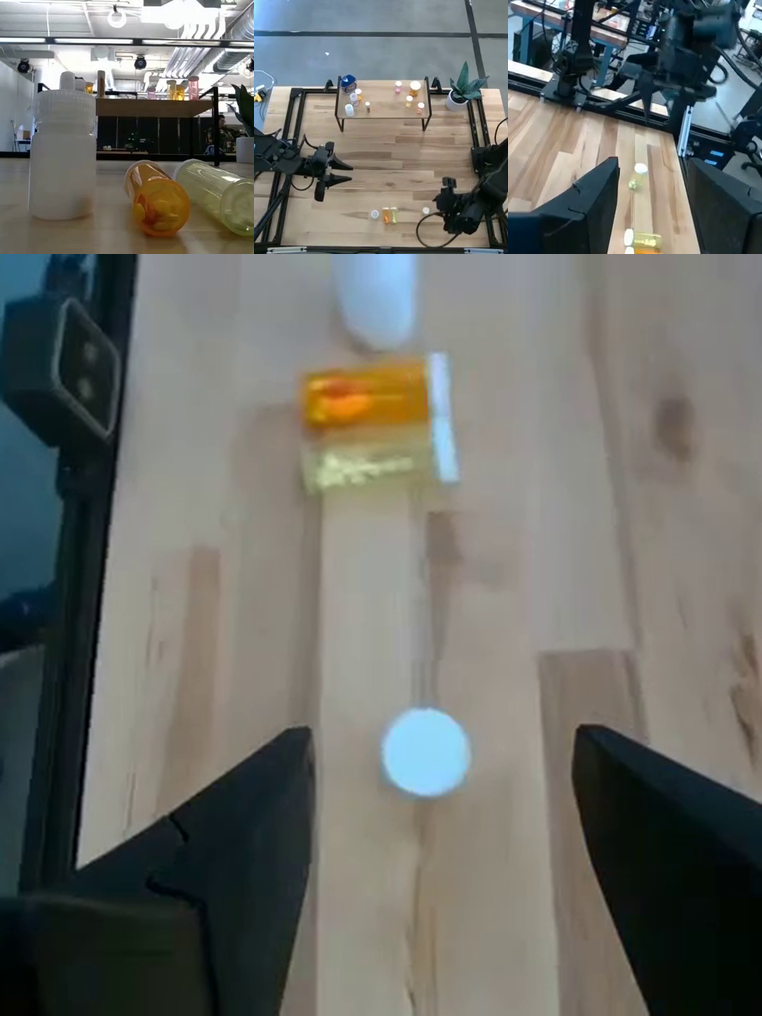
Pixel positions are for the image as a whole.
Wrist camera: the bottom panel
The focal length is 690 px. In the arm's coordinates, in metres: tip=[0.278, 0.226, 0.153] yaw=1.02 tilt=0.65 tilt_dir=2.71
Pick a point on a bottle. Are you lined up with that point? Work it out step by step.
Bottle: at (426, 752)
Where the gripper would land if it went straight down: (456, 803)
Offset right in the image: about -0.009 m
Offset up in the image: about 0.012 m
Image right, in the arm's axes = (cos(yaw), sin(yaw)) = (cos(1.02), sin(1.02)) = (0.523, 0.852)
Image up, in the arm's axes = (-sin(yaw), cos(yaw)) = (-0.852, 0.523)
Move = offset right * image right + offset up * image up = -0.009 * (0.523, 0.852) + 0.012 * (-0.852, 0.523) = (-0.015, -0.001) m
Target = tip + move = (0.278, 0.226) + (-0.015, -0.001) = (0.263, 0.225) m
Distance to move = sqrt((-0.015)^2 + (-0.001)^2) = 0.015 m
Lined up (within 0.02 m)? 0.015 < 0.02, so yes
